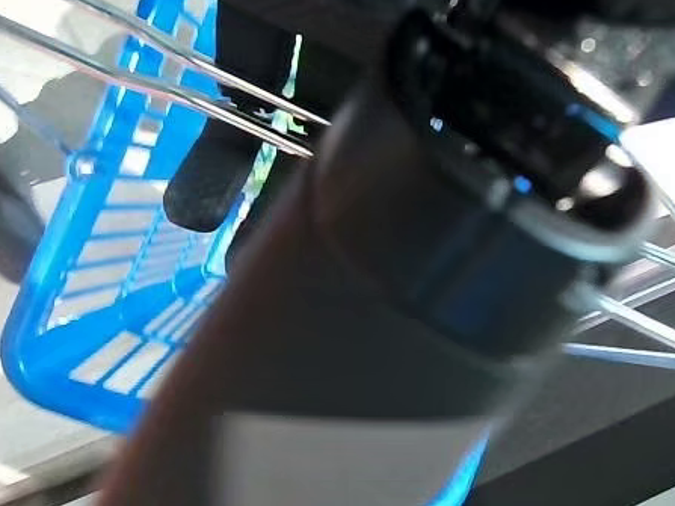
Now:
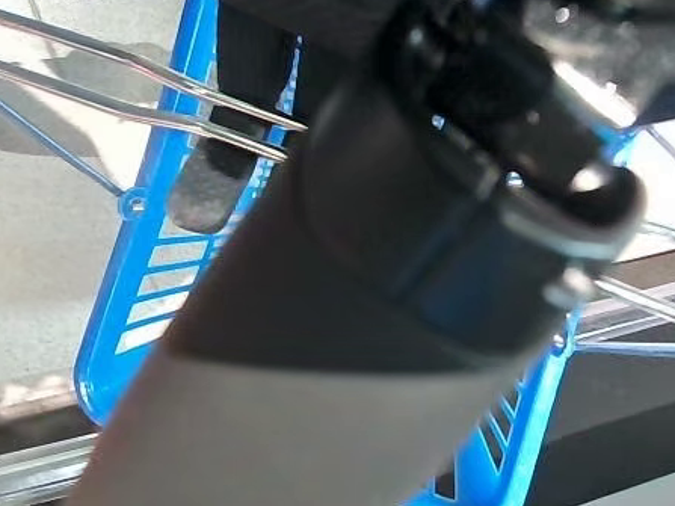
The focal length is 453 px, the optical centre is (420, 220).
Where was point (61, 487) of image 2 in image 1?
hidden
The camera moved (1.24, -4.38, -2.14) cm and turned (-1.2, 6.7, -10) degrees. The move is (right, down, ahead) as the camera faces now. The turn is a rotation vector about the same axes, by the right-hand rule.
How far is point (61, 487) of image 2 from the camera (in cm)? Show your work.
In image 1: hidden, so can't triangulate
Estimated depth ≈ 41.8 cm
